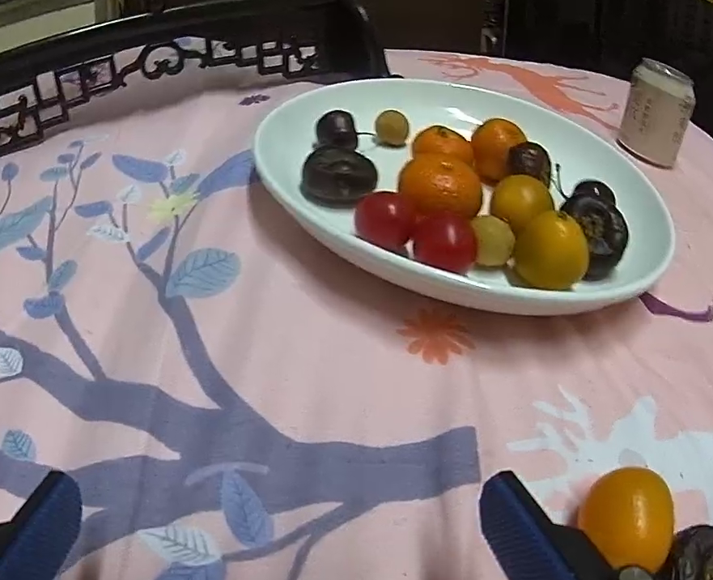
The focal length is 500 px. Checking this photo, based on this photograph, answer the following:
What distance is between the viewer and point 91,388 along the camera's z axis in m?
0.17

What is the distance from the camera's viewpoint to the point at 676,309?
0.25 metres

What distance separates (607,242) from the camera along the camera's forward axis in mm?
231

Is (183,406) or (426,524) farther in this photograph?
(183,406)

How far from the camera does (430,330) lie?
0.705 feet

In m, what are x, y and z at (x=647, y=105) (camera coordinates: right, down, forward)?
(0.269, -0.169, 0.374)

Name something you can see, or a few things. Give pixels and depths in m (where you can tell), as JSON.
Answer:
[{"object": "loose yellow-orange fruit", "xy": [626, 528], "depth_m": 0.127}, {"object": "white plate", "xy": [635, 271]}, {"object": "dark wrinkled fruit", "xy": [705, 569]}, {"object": "pink drink can", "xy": [657, 113], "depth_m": 0.370}]

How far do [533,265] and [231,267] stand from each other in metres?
0.14

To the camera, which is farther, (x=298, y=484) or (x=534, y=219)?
(x=534, y=219)

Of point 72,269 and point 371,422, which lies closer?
point 371,422

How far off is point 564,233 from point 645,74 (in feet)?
0.95

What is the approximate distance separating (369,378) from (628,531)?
113mm

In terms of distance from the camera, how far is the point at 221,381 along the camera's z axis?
0.600 feet

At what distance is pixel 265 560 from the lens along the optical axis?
13.4cm

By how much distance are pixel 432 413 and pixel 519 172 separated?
152mm

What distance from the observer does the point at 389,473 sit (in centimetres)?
16.2

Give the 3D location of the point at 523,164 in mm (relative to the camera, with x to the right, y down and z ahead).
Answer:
(95, -71, 264)

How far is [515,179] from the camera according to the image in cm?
24.8
